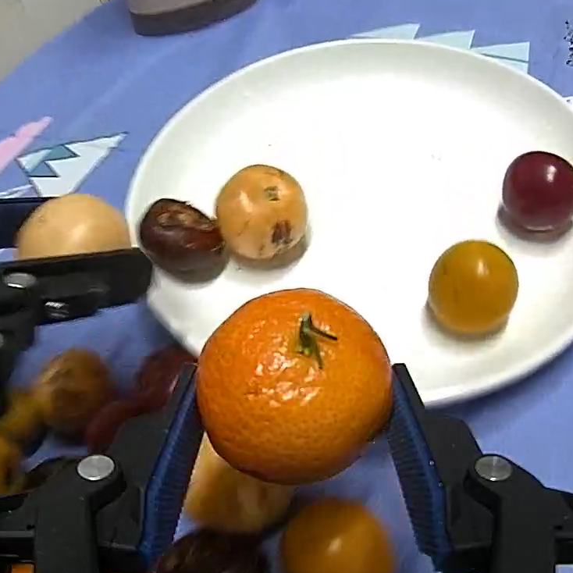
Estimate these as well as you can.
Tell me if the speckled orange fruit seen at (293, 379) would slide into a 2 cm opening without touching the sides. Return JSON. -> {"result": false}
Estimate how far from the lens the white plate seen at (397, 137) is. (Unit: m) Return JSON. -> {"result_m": 0.285}
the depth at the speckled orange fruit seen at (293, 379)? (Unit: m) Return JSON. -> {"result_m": 0.093}
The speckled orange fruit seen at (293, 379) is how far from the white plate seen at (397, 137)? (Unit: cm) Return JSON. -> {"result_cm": 22.6}
